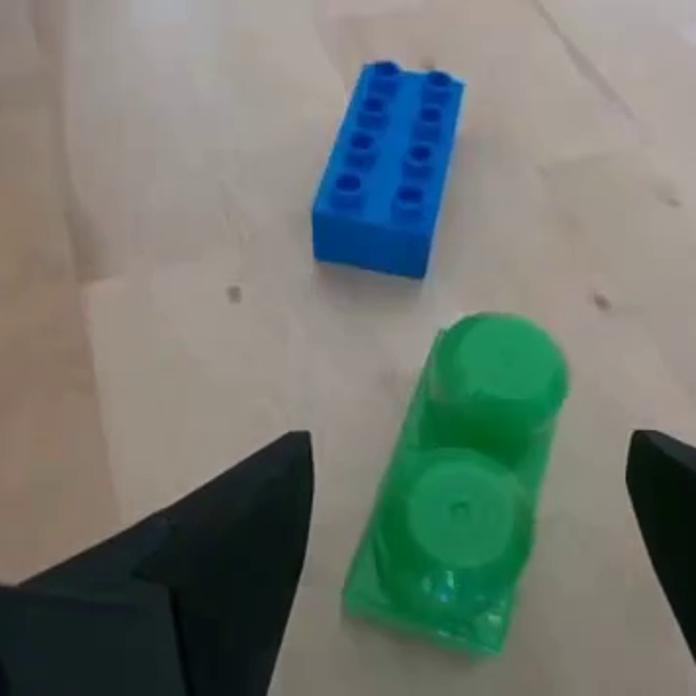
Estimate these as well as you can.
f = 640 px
The gripper-frame vertical offset from the gripper line to the green block comes out to 6 mm down.
With respect to the gripper tips, the lateral displacement of the green block is 6 mm to the left.
